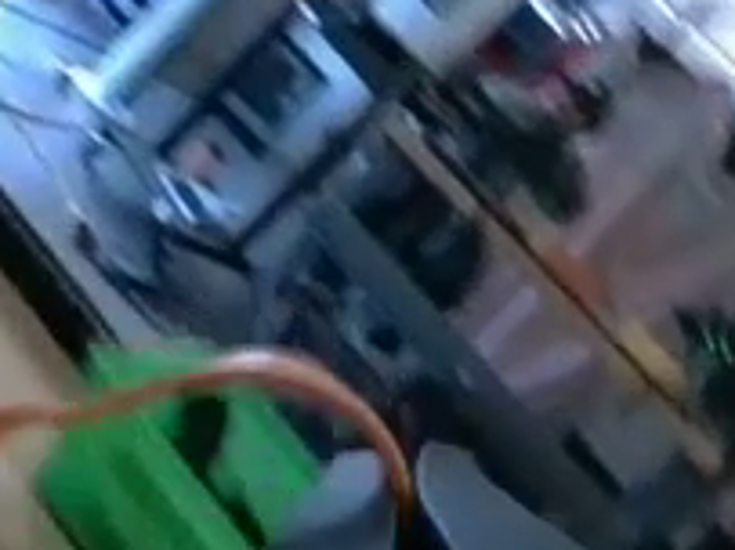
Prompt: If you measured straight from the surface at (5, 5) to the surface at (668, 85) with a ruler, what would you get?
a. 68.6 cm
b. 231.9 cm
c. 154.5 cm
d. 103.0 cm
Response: b

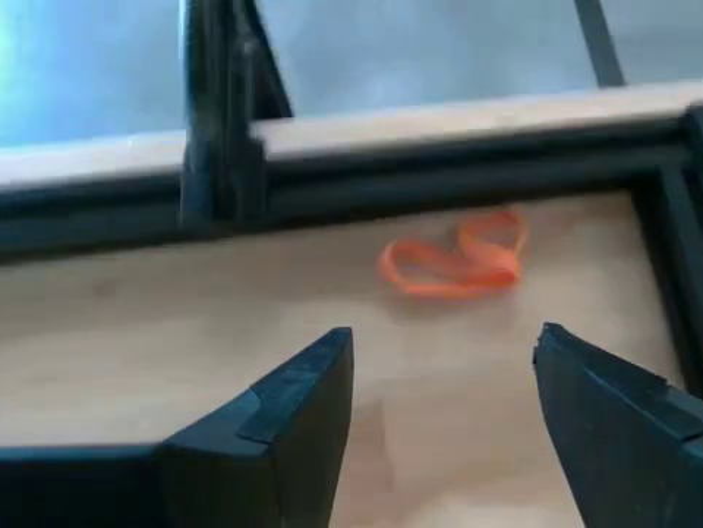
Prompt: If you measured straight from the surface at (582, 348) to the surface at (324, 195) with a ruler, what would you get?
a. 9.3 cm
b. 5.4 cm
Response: a

